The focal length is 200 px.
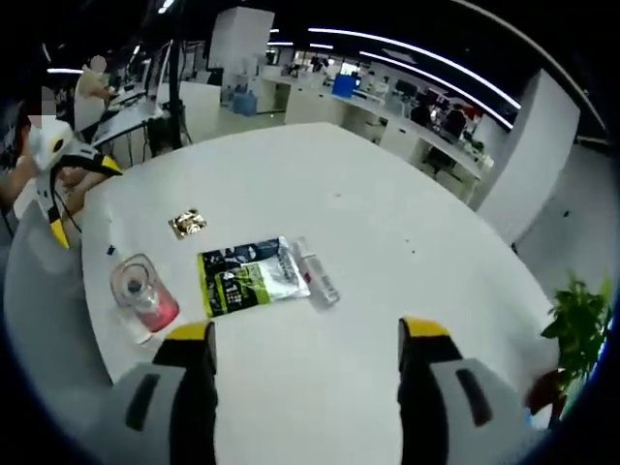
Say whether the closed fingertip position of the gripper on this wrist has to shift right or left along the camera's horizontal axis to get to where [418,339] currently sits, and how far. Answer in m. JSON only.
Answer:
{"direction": "right", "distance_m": 0.042}

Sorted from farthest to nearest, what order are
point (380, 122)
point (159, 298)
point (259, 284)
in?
point (380, 122), point (259, 284), point (159, 298)

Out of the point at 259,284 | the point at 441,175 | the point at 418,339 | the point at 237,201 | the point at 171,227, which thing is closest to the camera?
the point at 418,339

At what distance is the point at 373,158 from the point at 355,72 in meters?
4.937

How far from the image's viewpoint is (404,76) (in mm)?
3465

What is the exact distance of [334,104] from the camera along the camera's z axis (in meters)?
2.260

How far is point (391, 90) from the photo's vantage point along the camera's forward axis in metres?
3.856

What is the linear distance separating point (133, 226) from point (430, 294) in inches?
24.27

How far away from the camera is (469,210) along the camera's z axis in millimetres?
688

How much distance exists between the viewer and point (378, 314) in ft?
0.964

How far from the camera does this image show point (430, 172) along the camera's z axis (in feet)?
7.944

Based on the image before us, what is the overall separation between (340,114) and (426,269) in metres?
2.711

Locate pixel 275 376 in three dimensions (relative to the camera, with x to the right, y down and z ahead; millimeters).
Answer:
(-40, 181, 204)

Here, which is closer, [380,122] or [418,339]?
[418,339]

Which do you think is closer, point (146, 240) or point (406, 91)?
point (146, 240)

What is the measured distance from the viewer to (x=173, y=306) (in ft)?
0.422

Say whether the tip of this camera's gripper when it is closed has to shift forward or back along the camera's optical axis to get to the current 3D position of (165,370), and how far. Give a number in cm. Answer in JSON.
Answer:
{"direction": "back", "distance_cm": 7.6}

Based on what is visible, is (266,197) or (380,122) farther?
(380,122)

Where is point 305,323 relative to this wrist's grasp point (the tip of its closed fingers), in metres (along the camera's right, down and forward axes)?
(-0.014, 0.074, 0.138)

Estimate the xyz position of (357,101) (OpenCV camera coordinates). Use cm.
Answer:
(67.8, -175.1, 228.7)

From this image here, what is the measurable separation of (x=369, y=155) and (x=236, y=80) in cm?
383.8

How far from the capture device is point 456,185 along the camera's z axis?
2.296 m

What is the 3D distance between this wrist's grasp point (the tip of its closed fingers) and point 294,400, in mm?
165

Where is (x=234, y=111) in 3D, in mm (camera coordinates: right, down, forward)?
(-1282, -2096, 2978)

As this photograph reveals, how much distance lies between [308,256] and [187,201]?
28.7 cm

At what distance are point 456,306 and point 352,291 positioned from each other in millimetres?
256

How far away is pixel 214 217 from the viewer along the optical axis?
367mm
